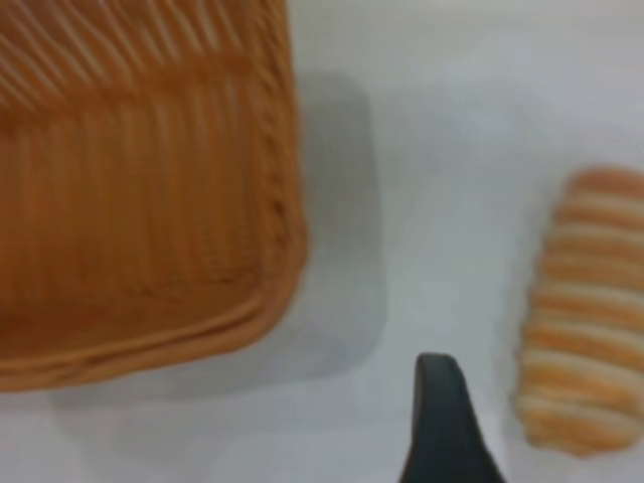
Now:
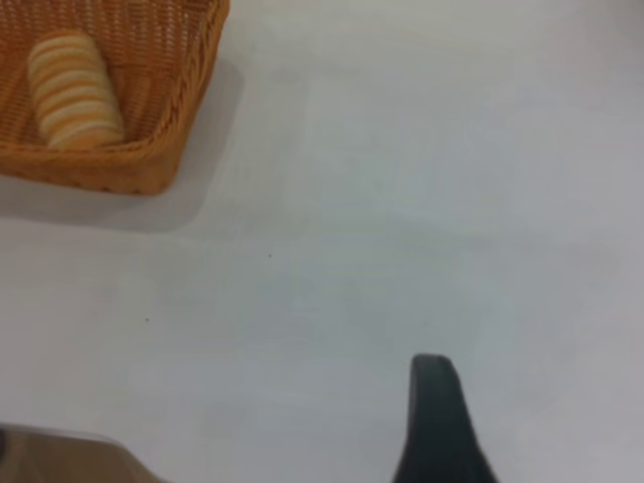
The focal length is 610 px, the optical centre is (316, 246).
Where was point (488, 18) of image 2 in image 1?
out of view
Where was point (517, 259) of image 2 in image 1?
out of view
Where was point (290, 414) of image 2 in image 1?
out of view
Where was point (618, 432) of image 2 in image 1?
out of view
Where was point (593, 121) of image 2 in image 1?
out of view
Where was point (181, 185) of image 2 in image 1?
[346, 361]
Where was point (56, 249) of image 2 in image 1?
[184, 455]
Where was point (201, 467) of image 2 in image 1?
out of view
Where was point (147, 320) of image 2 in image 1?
out of view
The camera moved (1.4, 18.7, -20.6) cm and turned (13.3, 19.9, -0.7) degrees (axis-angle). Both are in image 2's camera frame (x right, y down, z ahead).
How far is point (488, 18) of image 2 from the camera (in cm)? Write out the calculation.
Same point in image 1: out of view, so can't triangulate
Depth by eye: about 61.8 cm
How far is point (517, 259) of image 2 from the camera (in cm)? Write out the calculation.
Same point in image 1: out of view, so can't triangulate
Depth by eye: about 48.3 cm
